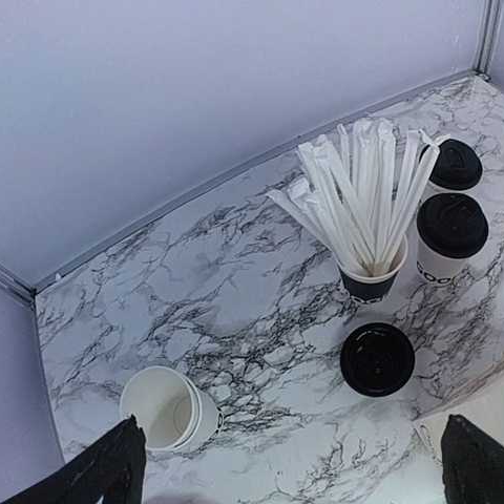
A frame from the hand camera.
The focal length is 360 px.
The lateral shift required before the jaws line up with the round black lid at [377, 354] is 107 millimeters to the right.
Measured along the approach axis, the fingertips are short of the round black lid at [377, 354] by 267 millimeters.
